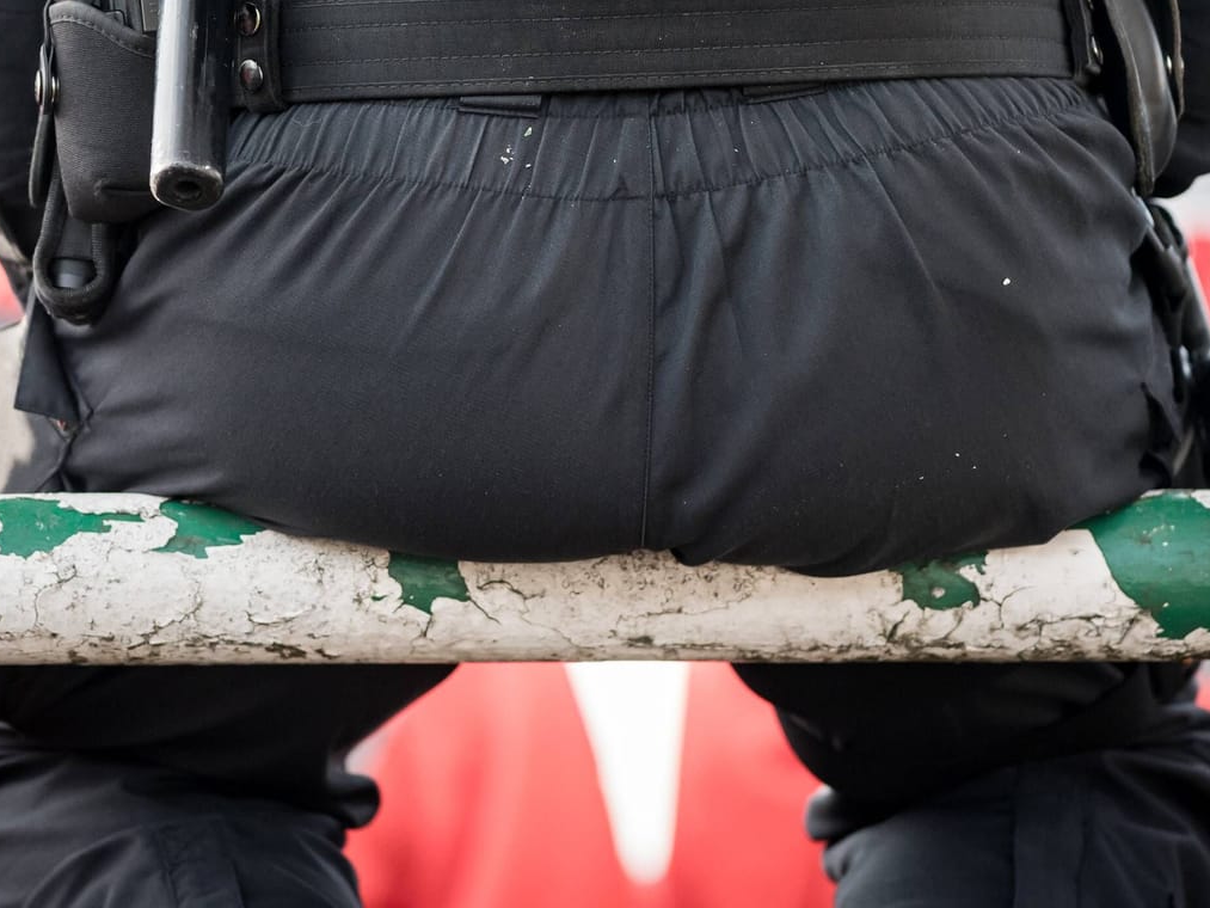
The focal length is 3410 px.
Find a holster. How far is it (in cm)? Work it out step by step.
Position in the image: (87, 154)
Edge pixels: (77, 321), (99, 10)
Apparent span = √((99 - 77)² + (321 - 10)²) = 312 px
Real span ≈ 13.0 cm
Depth = focal length · real span / apparent span = 3410 · 13.0 / 312 = 142.1 cm
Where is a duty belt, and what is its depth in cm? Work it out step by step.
Position in the image: (735, 35)
Edge pixels: (232, 42), (1174, 29)
Apparent span = √((1174 - 232)² + (42 - 29)²) = 942 px
Real span ≈ 37.8 cm
Depth = focal length · real span / apparent span = 3410 · 37.8 / 942 = 136.8 cm
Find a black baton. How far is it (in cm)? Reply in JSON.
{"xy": [194, 30], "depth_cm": 137.0}
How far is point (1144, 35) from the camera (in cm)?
152.0
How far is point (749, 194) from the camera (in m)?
1.335
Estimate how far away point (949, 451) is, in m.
1.341
